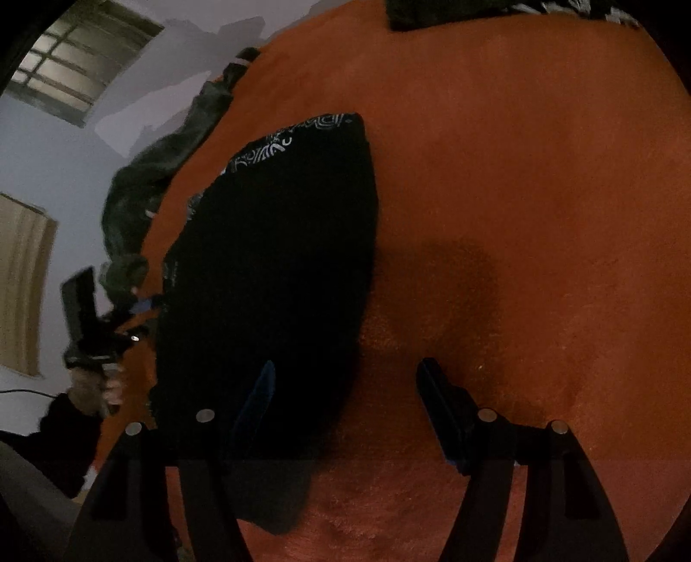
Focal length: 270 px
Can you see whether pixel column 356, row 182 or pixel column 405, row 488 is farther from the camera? Pixel column 356, row 182.
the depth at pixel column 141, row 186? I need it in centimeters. 50.6 cm.
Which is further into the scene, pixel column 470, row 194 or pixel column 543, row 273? Pixel column 470, row 194.
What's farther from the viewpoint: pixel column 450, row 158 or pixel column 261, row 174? Pixel column 261, row 174.
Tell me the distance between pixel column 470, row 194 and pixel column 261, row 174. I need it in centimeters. 14.3 cm.
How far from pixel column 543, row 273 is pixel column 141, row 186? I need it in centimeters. 79.2 cm.
